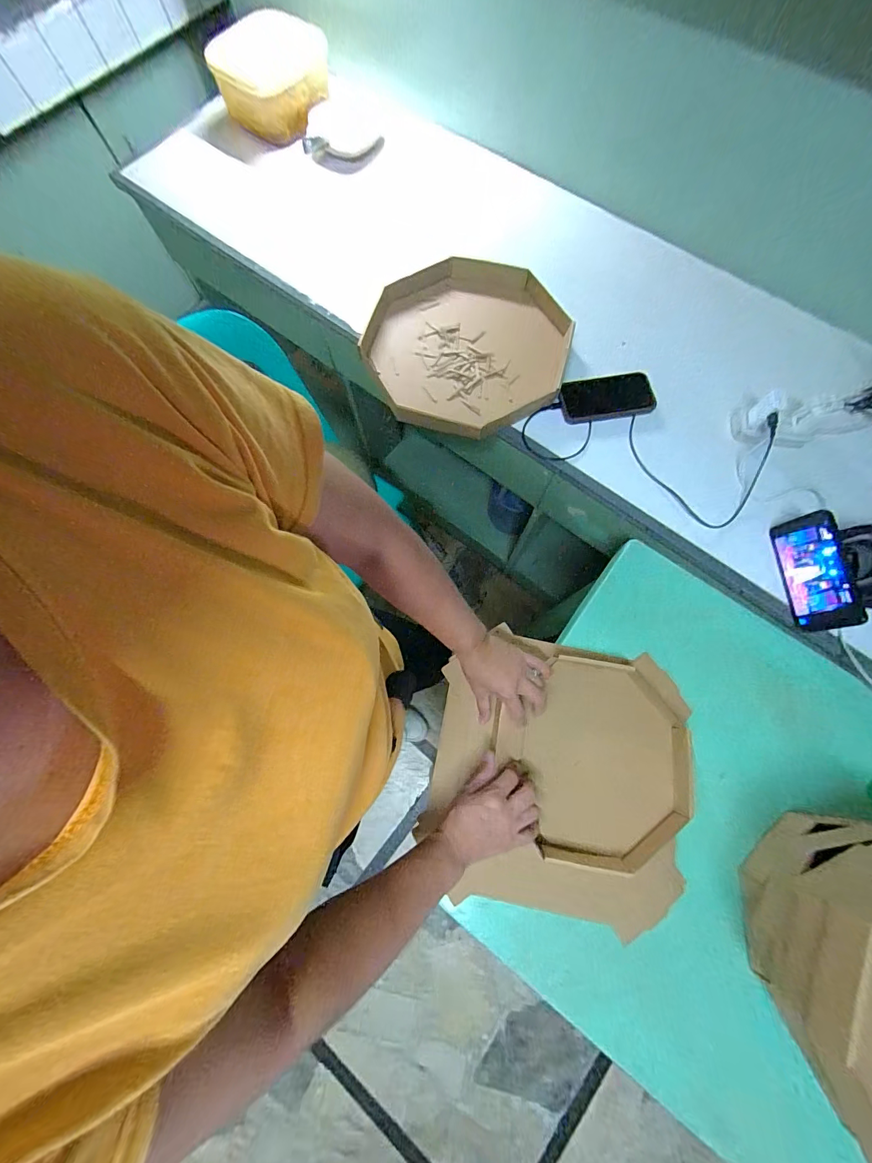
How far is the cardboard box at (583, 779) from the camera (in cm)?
54.4
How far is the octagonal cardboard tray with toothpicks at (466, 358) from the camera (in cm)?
73.3
